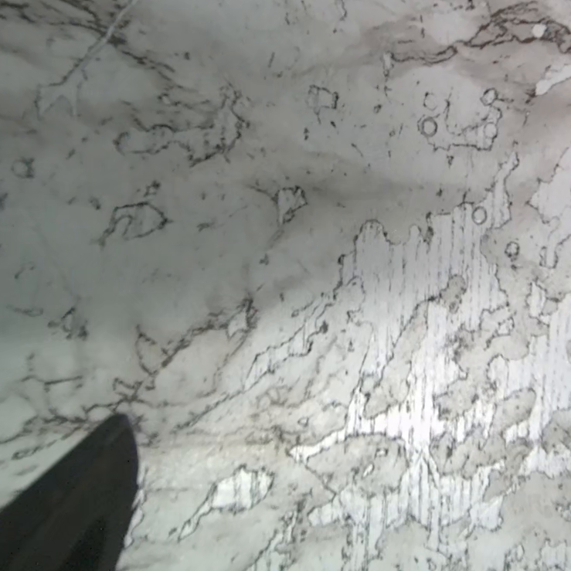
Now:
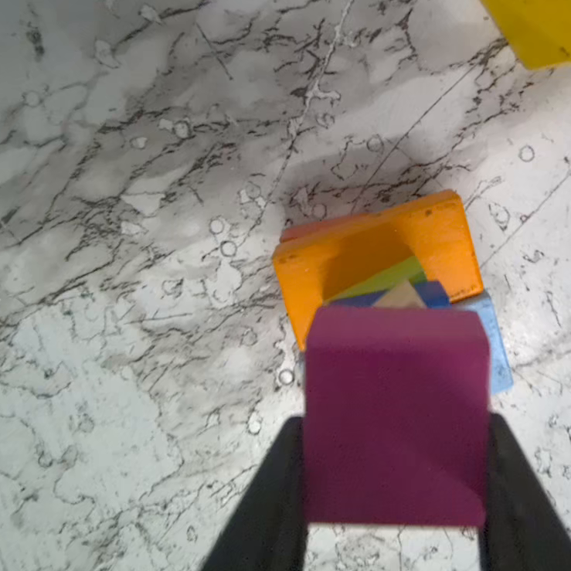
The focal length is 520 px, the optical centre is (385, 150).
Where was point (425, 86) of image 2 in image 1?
out of view
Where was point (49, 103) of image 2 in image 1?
out of view
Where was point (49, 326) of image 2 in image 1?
out of view
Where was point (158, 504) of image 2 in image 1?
out of view
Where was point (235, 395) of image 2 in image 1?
out of view
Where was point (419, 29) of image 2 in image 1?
out of view
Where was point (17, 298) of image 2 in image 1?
out of view
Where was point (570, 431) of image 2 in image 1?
out of view
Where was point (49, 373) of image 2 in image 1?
out of view
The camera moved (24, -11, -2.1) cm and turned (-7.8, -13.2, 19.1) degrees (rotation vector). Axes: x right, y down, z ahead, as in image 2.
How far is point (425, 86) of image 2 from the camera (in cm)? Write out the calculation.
In image 1: out of view, so can't triangulate
Depth by eye ~ 17.8 cm
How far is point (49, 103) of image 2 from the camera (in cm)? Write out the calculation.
In image 1: out of view, so can't triangulate
Depth by eye ~ 16.8 cm
